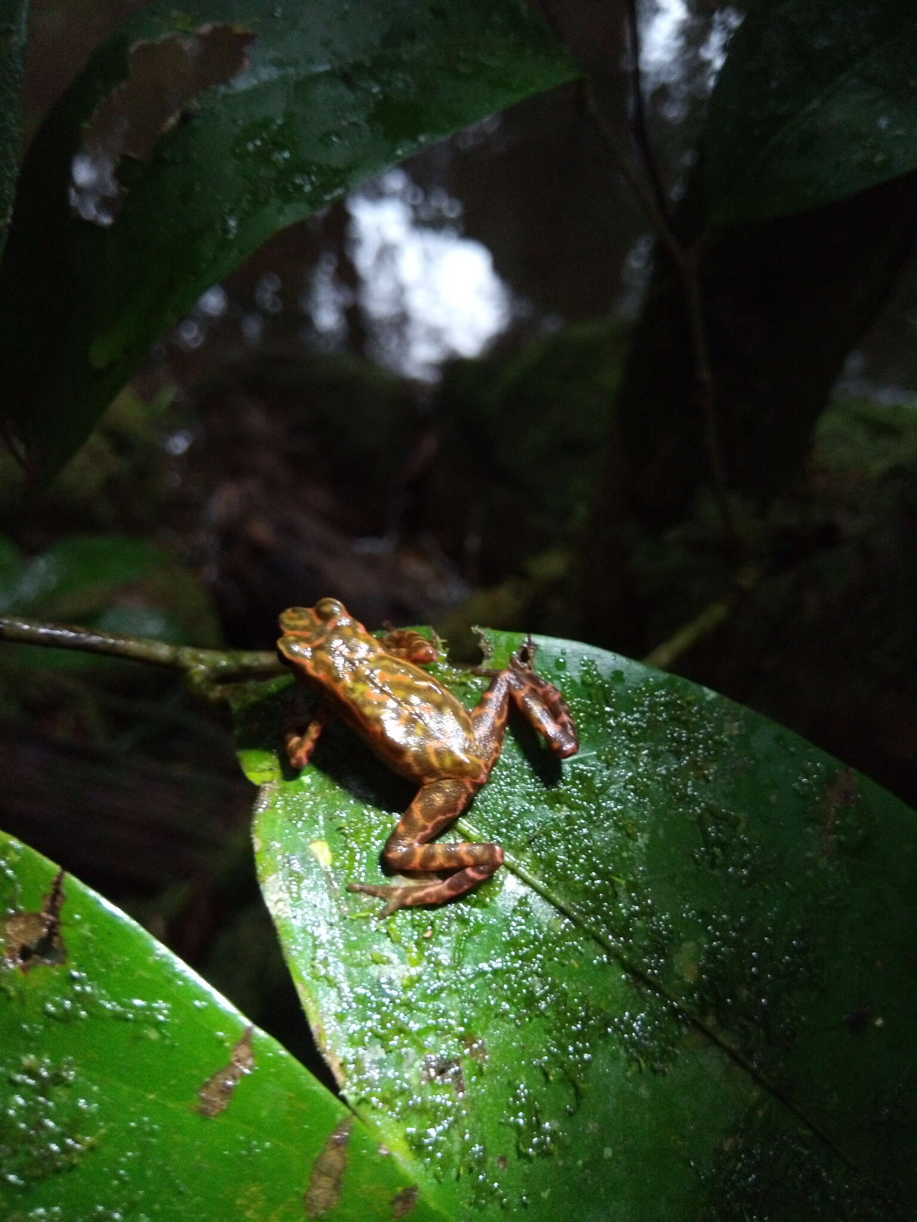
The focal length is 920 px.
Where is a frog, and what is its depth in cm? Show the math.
Pixel: (415, 737)
Edges: (319, 600), (502, 861)
Size in pixels = √((502 - 319)² + (861 - 600)²) = 319 px
Actual size ≈ 3.8 cm
Distance from the camera = focal length · actual size / size in pixels = 920 · 3.8 / 319 = 11.0 cm
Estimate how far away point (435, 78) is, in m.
0.107
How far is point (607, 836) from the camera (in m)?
0.104
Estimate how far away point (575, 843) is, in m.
0.103
